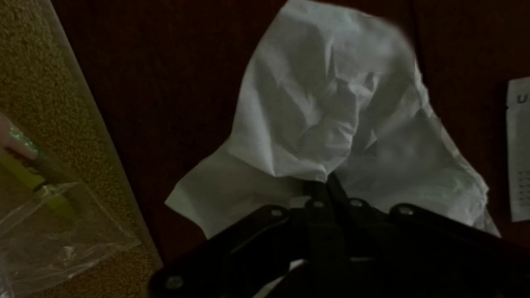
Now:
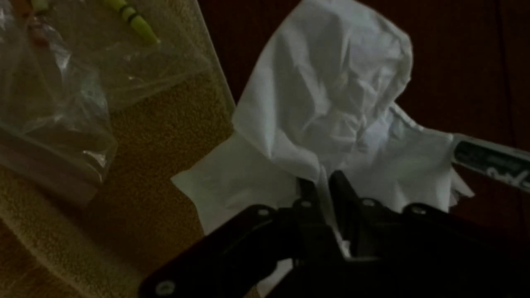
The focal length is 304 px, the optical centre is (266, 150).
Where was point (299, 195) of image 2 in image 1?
on the gripper
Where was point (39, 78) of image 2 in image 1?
out of view
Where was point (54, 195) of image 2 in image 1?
out of view
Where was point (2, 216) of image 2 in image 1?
out of view
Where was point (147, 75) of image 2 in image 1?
[64, 255]
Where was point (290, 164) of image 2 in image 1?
moved
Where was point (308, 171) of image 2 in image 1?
moved
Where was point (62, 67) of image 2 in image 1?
out of view
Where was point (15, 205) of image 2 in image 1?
out of view
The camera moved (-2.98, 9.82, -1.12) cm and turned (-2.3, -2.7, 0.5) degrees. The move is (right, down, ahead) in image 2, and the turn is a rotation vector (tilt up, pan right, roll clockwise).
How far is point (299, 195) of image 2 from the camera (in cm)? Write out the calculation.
In image 1: it moves with the camera, so can't triangulate
Depth ~ 14.6 cm
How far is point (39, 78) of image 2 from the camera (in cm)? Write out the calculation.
In image 1: out of view, so can't triangulate
Depth ~ 17.7 cm
